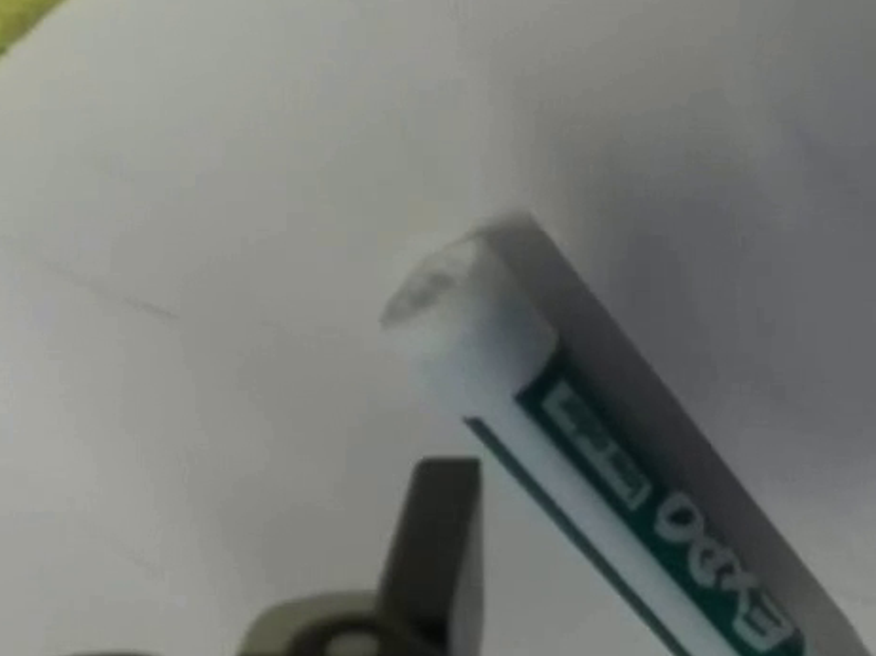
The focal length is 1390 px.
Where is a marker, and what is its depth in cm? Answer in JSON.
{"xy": [467, 328], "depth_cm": 17.9}
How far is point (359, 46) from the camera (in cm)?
17.9
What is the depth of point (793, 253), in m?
0.193
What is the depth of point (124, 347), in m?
0.196
